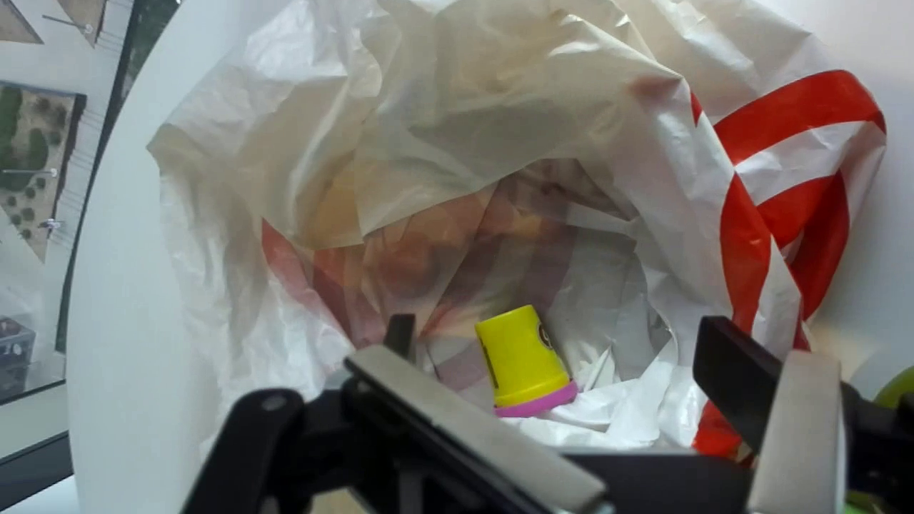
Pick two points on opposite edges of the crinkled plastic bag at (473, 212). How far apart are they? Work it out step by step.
Real size ≈ 35.4 cm
Endpoints: (161, 197), (847, 232)
Size in the image = √((847 - 161)² + (232 - 197)²) = 687 px
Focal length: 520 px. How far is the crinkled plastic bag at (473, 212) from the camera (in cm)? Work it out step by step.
Distance = focal length × real size / size in the image = 520 × 35.4 / 687 = 26.8 cm
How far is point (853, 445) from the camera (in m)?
0.087
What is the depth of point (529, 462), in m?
0.080
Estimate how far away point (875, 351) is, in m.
0.270
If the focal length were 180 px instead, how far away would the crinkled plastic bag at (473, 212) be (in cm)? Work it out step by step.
Distance = focal length × real size / size in the image = 180 × 35.4 / 687 = 9.3 cm
